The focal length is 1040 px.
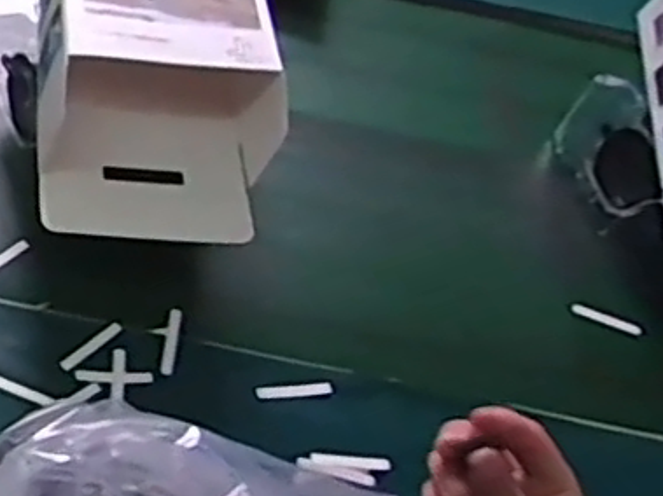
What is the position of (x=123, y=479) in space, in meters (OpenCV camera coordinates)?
(-0.093, 0.103, 0.461)

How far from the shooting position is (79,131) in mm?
616

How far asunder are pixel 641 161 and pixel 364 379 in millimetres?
275

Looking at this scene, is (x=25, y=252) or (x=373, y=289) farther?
(x=373, y=289)

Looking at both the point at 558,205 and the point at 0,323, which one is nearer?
the point at 0,323

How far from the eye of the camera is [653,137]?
797 millimetres

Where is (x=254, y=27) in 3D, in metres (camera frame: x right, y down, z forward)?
(-0.048, -0.137, 0.643)

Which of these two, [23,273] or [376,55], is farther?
[376,55]

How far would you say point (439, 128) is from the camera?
85.1 cm

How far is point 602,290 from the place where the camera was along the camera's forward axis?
2.501 feet

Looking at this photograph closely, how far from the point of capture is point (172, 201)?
640mm

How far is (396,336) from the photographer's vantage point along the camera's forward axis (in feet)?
2.38

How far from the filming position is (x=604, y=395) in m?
0.74

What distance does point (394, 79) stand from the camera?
0.86 metres

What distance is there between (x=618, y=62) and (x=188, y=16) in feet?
1.27

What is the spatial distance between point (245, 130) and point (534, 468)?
27.1 cm

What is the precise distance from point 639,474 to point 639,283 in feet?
0.42

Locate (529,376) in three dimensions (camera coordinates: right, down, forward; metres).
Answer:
(0.127, 0.085, 0.753)

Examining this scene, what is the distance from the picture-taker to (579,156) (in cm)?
84.2

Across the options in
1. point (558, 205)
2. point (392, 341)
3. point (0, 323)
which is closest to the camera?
point (0, 323)

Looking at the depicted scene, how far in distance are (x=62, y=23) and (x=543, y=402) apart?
0.40 metres

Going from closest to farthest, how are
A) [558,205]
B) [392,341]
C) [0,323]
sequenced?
[0,323] < [392,341] < [558,205]

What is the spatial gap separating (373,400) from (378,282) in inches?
4.36
